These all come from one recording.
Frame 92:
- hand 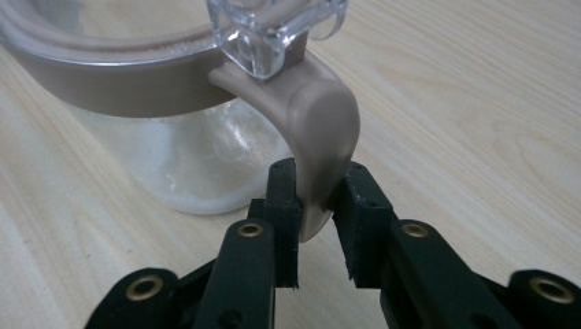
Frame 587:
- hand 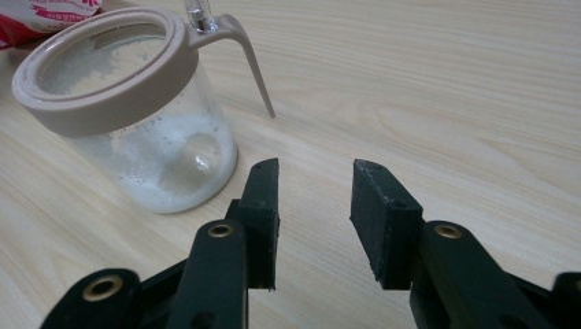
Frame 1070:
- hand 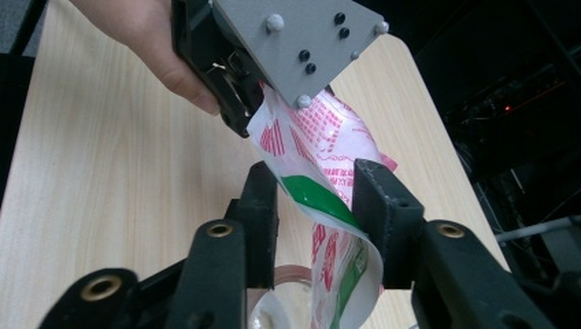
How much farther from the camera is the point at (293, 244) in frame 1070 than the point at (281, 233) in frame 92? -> 21.9 cm
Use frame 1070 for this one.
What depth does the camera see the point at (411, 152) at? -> 47.0 cm
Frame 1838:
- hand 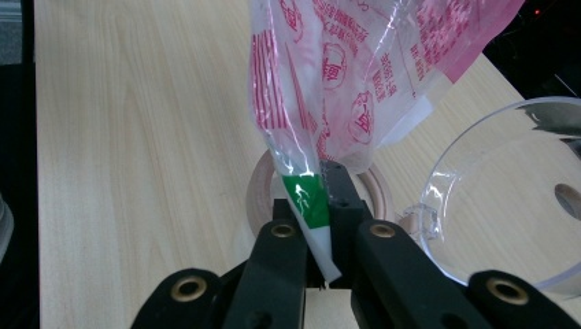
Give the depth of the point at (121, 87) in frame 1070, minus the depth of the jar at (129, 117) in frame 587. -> 15.6 cm
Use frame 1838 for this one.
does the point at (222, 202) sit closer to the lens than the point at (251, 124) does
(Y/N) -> Y
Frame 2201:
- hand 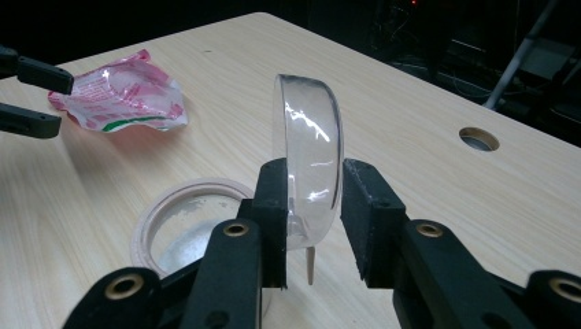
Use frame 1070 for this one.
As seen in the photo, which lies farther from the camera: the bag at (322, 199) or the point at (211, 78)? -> The point at (211, 78)
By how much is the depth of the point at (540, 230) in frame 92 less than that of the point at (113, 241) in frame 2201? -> 12.3 cm
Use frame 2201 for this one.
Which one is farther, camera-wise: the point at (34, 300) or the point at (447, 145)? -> The point at (447, 145)
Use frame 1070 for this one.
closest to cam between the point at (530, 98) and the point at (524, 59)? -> The point at (524, 59)
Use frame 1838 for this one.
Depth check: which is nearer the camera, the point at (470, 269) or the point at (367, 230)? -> The point at (367, 230)
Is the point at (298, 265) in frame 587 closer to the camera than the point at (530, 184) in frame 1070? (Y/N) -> Y
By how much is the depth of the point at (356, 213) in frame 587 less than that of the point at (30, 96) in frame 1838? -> 22.3 cm
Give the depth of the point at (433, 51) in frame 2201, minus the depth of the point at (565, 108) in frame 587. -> 138.8 cm
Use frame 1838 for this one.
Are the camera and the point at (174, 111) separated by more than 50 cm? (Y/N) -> N
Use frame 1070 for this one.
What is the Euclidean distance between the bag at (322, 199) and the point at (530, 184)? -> 221.6 cm
